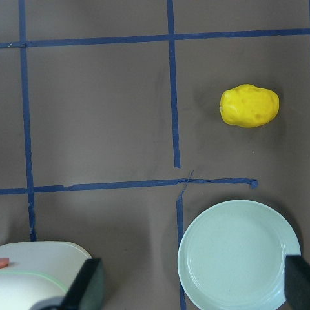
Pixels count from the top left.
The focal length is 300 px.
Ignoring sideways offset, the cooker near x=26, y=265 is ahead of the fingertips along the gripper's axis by 19.5 centimeters.
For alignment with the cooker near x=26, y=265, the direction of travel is left.
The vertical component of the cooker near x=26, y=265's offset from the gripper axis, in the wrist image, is 9.4 centimeters down.
